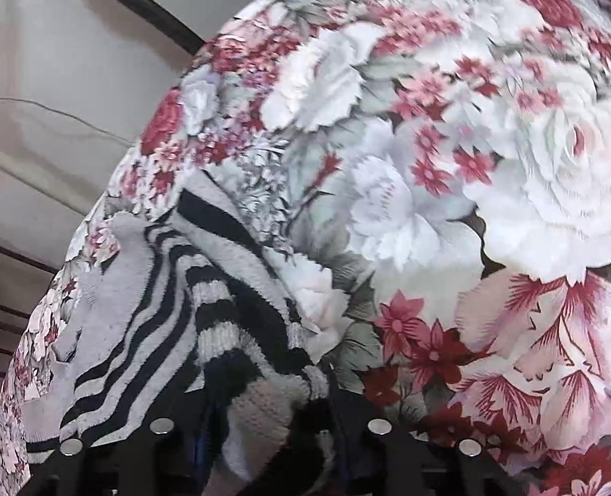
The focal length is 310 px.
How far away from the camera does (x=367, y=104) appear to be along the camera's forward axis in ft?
0.51

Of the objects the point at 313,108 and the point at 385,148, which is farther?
the point at 313,108

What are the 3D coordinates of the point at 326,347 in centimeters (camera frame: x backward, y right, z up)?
(-12.5, 0.9, -4.1)

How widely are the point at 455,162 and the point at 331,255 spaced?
0.07 meters

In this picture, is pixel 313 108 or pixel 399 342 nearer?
pixel 399 342

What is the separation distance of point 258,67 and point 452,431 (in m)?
0.26

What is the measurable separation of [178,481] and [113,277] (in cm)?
23.9

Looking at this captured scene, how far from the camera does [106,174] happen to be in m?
0.69

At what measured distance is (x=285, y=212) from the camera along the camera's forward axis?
6.64 inches

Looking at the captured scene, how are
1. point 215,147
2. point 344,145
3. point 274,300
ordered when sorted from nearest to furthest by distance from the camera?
point 274,300, point 344,145, point 215,147

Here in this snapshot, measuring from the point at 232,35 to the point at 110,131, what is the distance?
578 mm

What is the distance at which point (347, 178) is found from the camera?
5.81 inches

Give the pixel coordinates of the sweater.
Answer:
[190,331]

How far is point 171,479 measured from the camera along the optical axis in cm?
5.3

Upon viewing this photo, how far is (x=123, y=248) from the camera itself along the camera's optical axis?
0.24 metres

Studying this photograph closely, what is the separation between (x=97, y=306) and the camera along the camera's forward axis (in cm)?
24.3

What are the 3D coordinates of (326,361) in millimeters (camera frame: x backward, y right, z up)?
(-122, 9, -47)

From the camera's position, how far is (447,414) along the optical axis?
85mm
